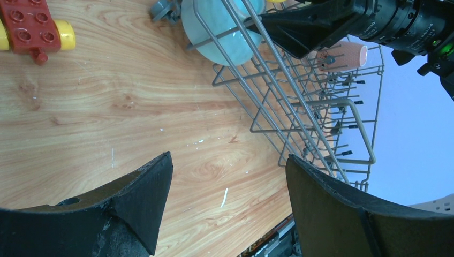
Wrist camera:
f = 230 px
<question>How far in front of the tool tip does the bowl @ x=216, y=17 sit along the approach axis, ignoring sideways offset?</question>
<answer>19 centimeters</answer>
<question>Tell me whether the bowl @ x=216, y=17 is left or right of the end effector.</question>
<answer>left</answer>
